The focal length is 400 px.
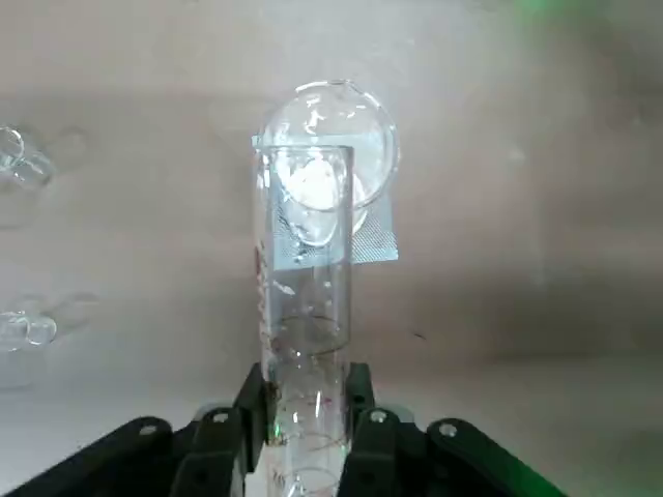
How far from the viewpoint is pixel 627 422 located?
497 millimetres

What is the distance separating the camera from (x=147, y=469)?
0.098 metres

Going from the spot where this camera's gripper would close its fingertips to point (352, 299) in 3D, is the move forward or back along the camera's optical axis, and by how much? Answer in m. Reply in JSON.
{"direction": "forward", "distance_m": 0.335}

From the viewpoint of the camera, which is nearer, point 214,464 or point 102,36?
point 214,464

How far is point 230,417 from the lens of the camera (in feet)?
0.360

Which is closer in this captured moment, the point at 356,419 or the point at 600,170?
the point at 356,419

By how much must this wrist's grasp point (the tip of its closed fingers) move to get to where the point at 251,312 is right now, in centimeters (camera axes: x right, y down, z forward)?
(-8.9, 1.8, 31.9)

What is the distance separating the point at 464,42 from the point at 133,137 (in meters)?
0.475

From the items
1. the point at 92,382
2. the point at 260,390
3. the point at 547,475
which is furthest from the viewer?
the point at 547,475

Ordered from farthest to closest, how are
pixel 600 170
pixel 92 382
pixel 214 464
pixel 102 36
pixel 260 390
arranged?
pixel 600 170, pixel 102 36, pixel 92 382, pixel 260 390, pixel 214 464

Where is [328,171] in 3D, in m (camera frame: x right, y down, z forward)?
(-0.001, -0.023, 0.111)

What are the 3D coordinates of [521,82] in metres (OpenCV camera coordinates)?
(0.272, -0.248, 0.575)

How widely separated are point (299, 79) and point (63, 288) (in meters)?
0.390

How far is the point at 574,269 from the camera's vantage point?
529 mm

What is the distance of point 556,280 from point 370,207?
30.7 centimetres

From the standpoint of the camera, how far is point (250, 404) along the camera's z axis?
0.394 feet

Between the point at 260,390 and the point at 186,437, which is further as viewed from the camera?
the point at 260,390

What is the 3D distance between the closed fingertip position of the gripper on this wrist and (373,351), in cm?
33.6

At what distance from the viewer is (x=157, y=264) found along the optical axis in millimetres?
473

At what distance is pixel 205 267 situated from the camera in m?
0.479

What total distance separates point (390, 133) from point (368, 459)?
0.224 meters

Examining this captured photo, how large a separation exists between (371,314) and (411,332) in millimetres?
55

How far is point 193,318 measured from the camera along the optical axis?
46.6cm

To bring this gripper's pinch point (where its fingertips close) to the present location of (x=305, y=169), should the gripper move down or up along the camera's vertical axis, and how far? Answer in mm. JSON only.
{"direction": "up", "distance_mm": 74}

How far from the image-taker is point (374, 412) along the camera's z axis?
0.111 metres

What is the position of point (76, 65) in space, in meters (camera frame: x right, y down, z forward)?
(-0.328, -0.241, 0.508)

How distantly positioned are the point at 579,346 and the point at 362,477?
0.534m
